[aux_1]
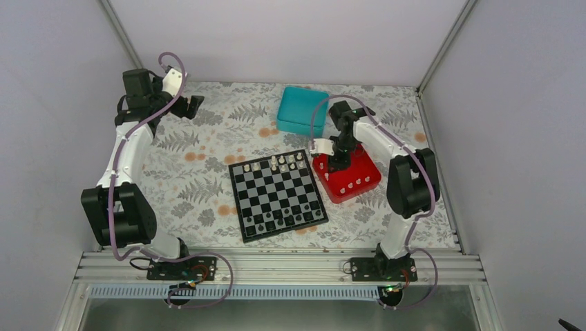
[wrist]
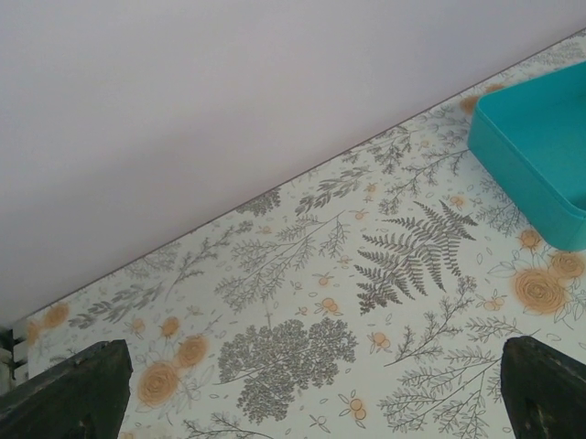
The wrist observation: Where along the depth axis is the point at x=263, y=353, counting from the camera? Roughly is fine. 37 centimeters.
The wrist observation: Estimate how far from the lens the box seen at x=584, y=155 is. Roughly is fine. It's about 43 centimeters away.
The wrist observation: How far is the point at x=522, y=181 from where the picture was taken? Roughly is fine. It's about 38 centimeters away.
